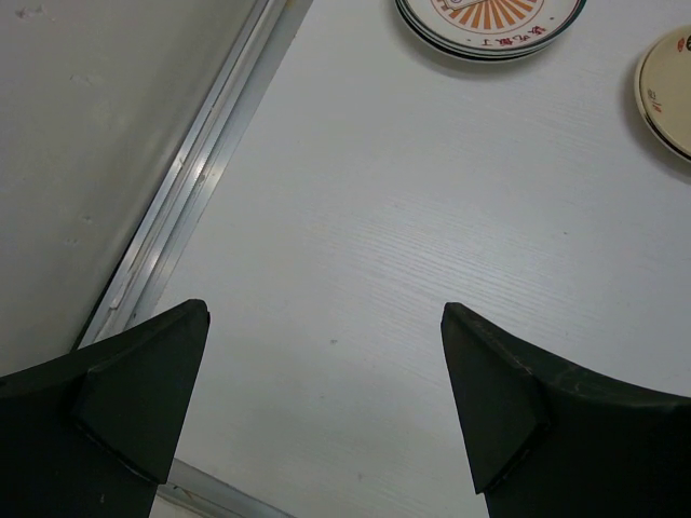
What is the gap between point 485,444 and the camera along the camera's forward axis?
10.5 cm

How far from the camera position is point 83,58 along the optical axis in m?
0.306

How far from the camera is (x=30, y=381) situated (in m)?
0.077

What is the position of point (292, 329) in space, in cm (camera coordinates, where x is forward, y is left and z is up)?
(35.1, 3.7, -5.5)

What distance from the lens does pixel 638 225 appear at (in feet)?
1.173

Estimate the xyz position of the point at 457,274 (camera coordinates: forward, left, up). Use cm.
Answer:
(35.5, -10.0, -1.0)

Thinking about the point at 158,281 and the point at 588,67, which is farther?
the point at 588,67

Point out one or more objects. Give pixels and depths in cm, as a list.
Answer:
- aluminium edge rail (184, 216): 38.5 cm
- pale side wall (65, 130): 31.4 cm

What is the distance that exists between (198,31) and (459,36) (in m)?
0.251

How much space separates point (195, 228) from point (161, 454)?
0.287 m

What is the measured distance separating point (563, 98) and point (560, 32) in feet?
0.186

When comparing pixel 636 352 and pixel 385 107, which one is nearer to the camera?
pixel 636 352

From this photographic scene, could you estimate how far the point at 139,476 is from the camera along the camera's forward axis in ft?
0.335

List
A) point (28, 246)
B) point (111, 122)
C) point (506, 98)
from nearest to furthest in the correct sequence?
point (28, 246) → point (111, 122) → point (506, 98)

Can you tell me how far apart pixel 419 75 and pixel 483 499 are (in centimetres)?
38.3

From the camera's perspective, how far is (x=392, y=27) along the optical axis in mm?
416

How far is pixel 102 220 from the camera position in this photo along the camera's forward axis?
38.6 centimetres

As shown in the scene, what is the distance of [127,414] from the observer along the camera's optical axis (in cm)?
9.6
